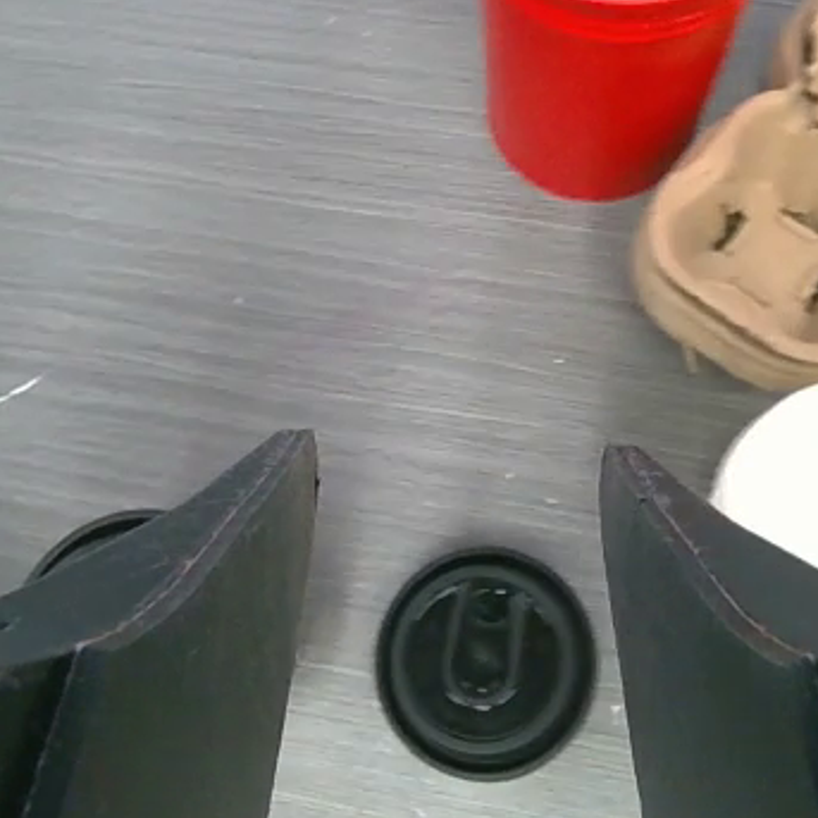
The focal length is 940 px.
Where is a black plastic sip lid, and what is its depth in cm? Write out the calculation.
Location: (485, 645)
Edge pixels: (377, 664), (595, 664)
Apparent size = 595 − 377 = 218 px
Actual size ≈ 8.5 cm
Distance = focal length × actual size / apparent size = 940 × 8.5 / 218 = 36.7 cm
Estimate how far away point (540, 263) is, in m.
0.446
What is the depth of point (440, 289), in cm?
44.5
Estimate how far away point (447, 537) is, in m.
0.414
